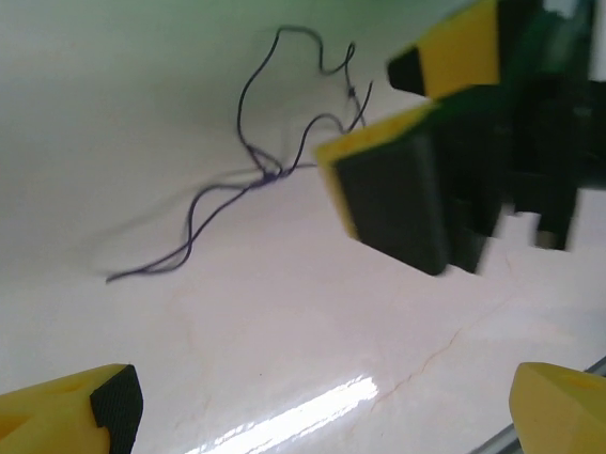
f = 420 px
- pixel column 145, row 450 camera range (millimeters): 204
- closest to lens, pixel column 337, row 343 or pixel column 594, row 61: pixel column 594, row 61
- pixel column 492, row 224 z distance from camera (millimeters): 131
- pixel column 301, row 402 or pixel column 57, row 252 nearer camera: pixel column 57, row 252
- pixel column 313, row 105 observed depth (millimeters): 275
